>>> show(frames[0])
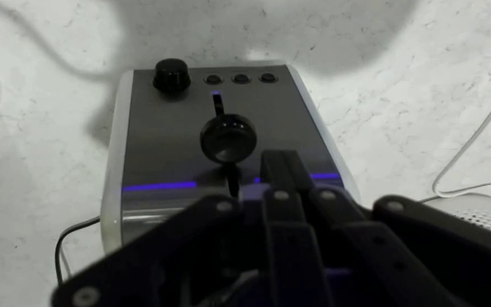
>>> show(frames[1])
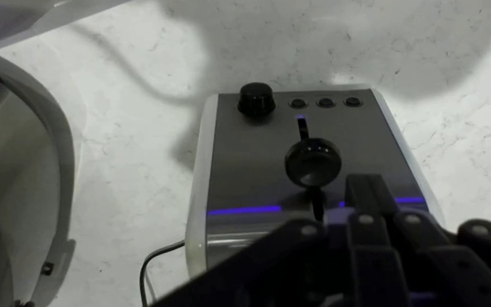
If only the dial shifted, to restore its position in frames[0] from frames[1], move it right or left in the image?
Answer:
left
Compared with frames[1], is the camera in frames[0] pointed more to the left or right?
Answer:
right
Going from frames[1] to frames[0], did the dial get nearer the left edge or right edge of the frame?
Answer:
left edge
